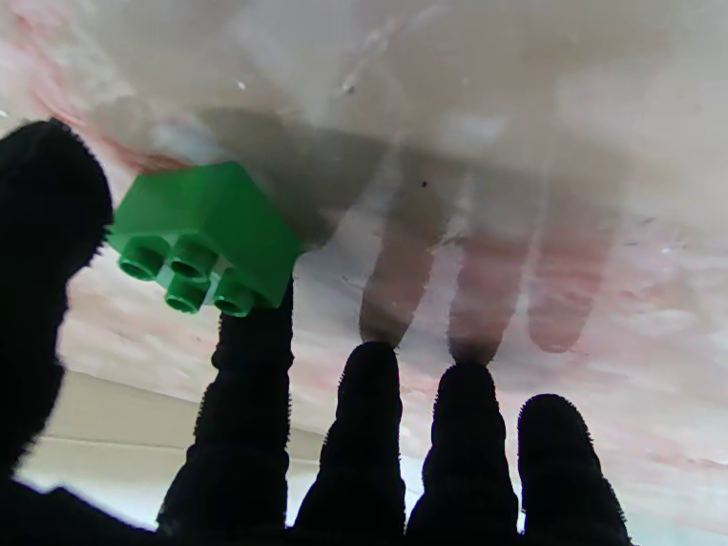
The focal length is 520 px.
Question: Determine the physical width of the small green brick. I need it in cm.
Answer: About 4.2 cm across.

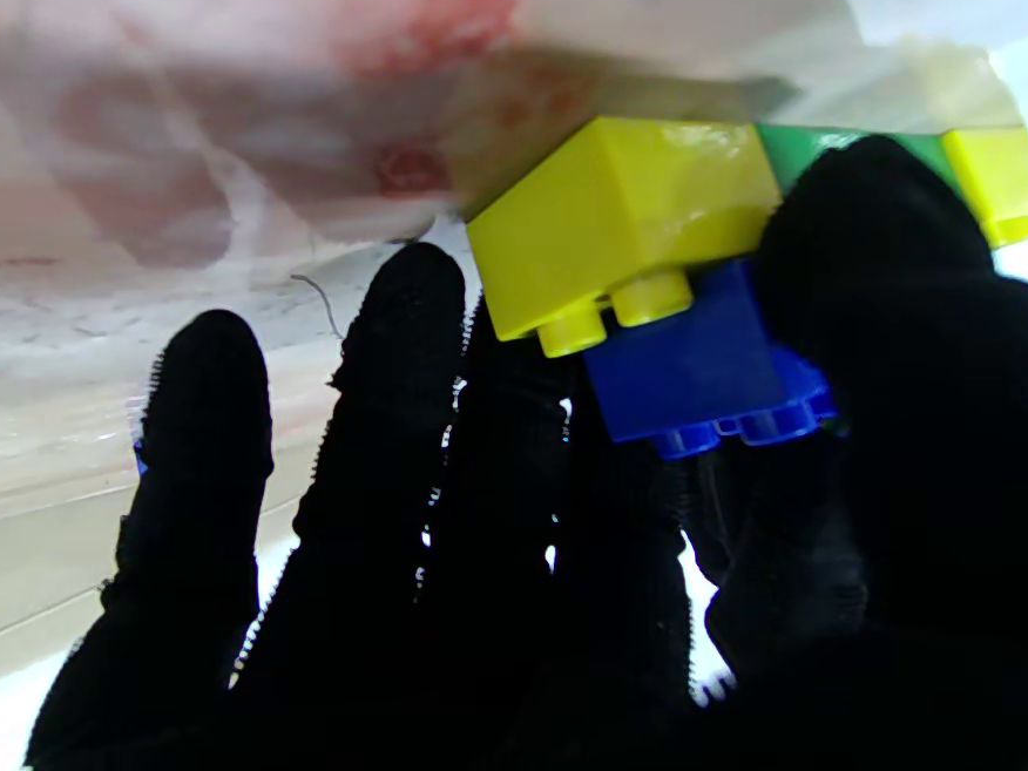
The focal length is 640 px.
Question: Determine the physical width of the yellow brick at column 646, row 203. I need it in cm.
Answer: About 2.5 cm across.

